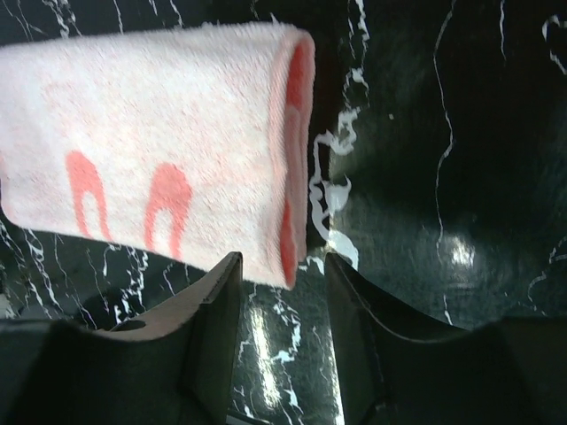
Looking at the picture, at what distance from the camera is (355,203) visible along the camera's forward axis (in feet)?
0.59

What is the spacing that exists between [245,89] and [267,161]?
1.29 inches

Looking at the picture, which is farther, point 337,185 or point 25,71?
point 25,71

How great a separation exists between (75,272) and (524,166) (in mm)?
367

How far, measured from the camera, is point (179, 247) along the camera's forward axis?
0.21m

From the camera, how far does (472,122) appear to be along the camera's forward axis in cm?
14.4

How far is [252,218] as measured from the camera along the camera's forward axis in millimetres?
176

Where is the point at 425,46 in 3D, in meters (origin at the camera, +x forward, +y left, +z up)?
(0.141, -0.057, 0.070)

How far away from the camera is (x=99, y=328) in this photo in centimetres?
35.5

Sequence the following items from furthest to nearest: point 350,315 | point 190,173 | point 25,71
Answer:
1. point 25,71
2. point 190,173
3. point 350,315

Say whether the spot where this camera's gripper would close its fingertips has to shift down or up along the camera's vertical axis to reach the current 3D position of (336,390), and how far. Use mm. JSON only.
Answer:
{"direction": "down", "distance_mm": 99}

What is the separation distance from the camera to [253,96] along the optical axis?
5.89 inches

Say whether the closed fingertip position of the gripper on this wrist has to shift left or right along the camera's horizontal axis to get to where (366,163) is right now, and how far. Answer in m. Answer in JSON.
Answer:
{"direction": "right", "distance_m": 0.041}

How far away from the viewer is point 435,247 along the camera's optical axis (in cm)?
17.0

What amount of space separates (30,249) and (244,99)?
335 mm

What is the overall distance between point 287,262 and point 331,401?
0.13 metres

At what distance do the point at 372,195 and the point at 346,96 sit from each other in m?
0.05

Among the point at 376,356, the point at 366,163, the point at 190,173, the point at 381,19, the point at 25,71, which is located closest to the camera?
the point at 376,356

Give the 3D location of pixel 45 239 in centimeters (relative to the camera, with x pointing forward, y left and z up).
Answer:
(33.7, 23.7, -2.3)

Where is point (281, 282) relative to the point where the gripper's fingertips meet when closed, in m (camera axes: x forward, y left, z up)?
(0.034, 0.001, -0.016)

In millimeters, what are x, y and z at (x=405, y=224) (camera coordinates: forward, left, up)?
(172, -59, -4)

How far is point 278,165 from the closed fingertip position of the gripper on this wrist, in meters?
0.04

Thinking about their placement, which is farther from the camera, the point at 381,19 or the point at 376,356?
the point at 381,19

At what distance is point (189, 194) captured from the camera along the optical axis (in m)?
0.20

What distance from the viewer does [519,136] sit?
0.14m

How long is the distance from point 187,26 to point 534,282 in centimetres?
21.5

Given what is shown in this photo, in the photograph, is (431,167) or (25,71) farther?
(25,71)
